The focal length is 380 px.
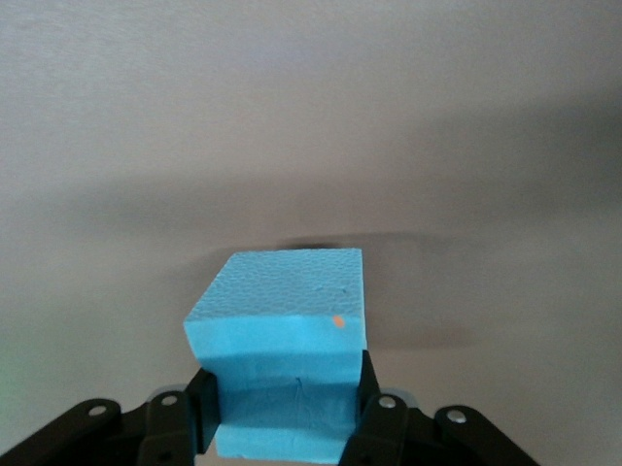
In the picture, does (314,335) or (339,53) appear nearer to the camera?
(314,335)

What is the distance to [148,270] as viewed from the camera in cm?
21.7

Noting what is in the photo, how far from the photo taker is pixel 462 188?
18.7 centimetres

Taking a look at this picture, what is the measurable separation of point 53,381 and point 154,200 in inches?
6.39

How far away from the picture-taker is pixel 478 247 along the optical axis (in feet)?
0.652

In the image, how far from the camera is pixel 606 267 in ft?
0.653

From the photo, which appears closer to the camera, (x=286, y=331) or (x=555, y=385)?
(x=286, y=331)

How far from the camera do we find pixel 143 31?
0.548ft

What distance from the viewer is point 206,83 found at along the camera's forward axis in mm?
174

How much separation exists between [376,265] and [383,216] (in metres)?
0.028

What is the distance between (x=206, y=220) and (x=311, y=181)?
6.1cm

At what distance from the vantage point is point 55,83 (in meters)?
0.178

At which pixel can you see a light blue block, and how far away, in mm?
(282, 340), 121 mm

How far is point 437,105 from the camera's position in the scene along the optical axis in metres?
0.172

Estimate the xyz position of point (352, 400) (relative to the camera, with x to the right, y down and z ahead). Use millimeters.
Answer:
(13, 55, 127)

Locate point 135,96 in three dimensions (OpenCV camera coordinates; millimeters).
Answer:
(-85, -67, 179)

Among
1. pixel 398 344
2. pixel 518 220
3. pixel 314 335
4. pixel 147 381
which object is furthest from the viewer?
pixel 147 381

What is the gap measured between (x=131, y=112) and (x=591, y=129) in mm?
217
